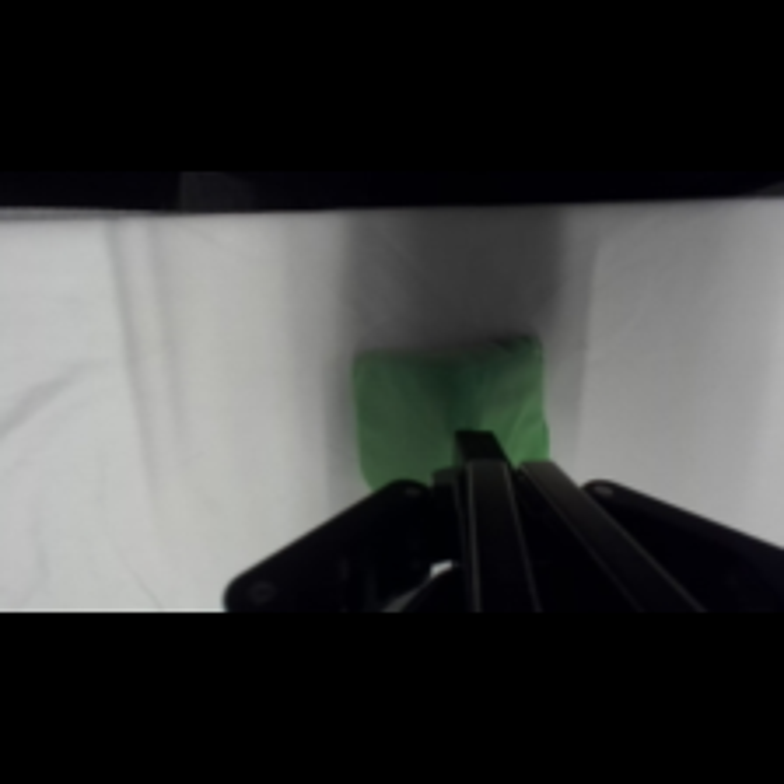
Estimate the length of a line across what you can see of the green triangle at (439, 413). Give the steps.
Physical span: about 9.3 cm
Endpoints: (359, 420), (544, 404)
Span in pixels = sqrt((544 - 359)^2 + (420 - 404)^2) = 186 px
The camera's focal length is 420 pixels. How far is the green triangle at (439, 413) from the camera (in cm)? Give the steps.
Depth = focal length * physical span / span in pixels = 420 * 9.3 / 186 = 21.0 cm
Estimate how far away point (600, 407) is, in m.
0.227
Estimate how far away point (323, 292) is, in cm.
21.4
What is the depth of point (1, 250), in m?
0.210
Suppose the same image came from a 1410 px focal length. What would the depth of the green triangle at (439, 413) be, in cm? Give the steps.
Depth = focal length * physical span / span in pixels = 1410 * 9.3 / 186 = 70.5 cm
